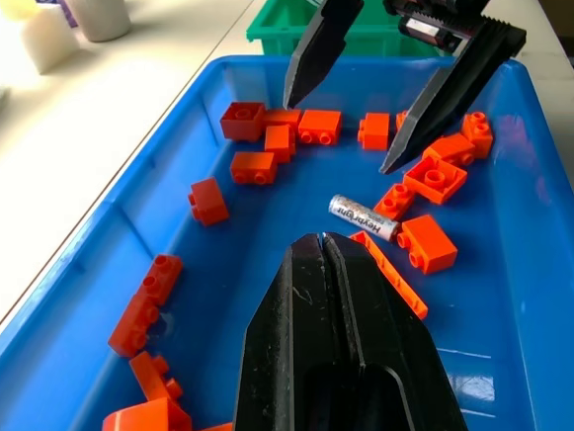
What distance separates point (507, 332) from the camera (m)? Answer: 0.188m
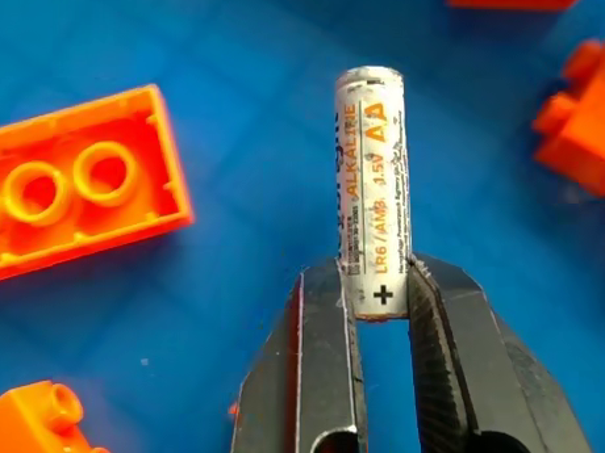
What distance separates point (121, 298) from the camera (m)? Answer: 0.113m
